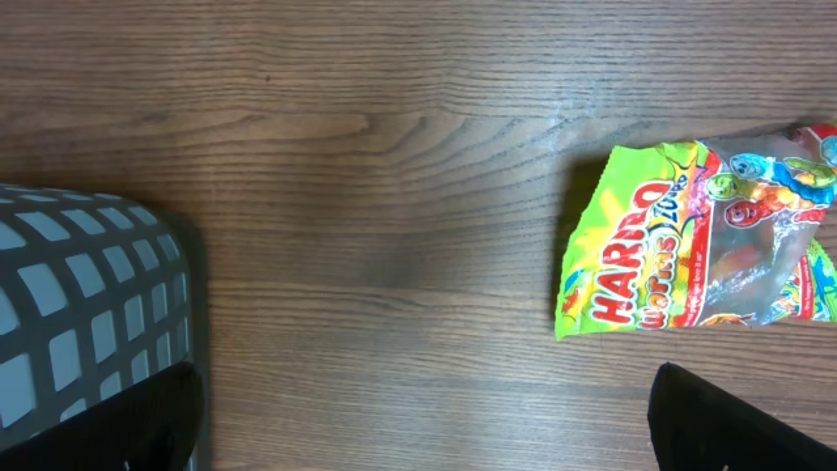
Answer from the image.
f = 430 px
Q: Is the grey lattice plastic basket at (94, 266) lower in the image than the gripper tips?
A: No.
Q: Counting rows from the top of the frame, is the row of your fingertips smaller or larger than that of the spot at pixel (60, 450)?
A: Smaller.
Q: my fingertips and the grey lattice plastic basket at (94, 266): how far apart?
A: About 7.3 inches.
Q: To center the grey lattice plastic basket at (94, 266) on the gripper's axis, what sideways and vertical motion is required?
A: Left by 6.0 inches and down by 1.1 inches.
